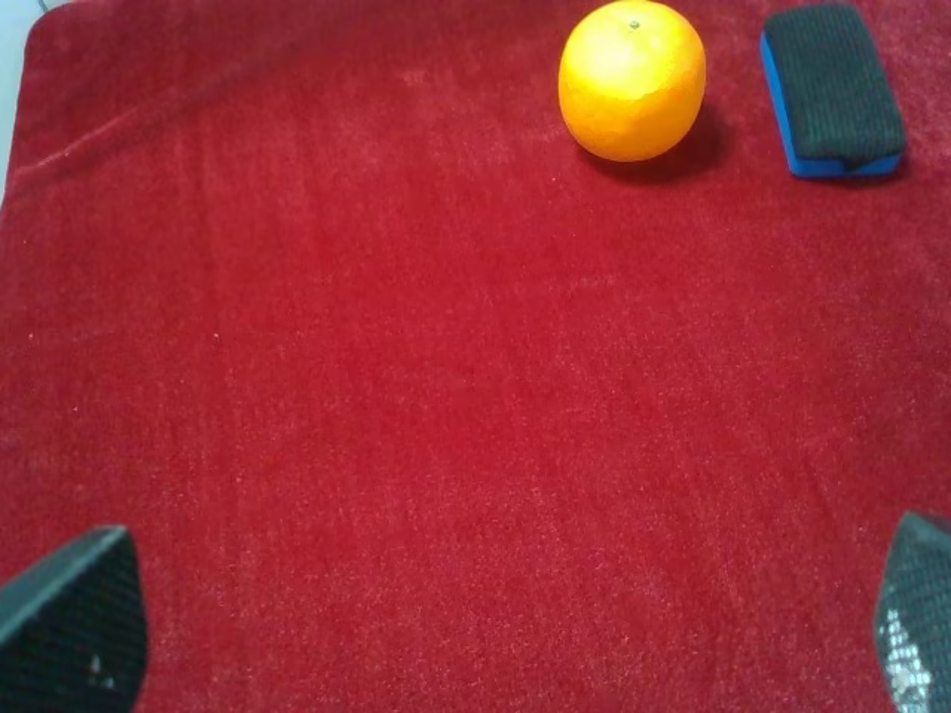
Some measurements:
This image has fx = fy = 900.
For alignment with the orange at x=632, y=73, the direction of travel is right.
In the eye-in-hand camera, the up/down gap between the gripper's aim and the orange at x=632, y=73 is three centimetres up.
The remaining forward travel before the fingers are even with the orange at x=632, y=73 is thirty-five centimetres.
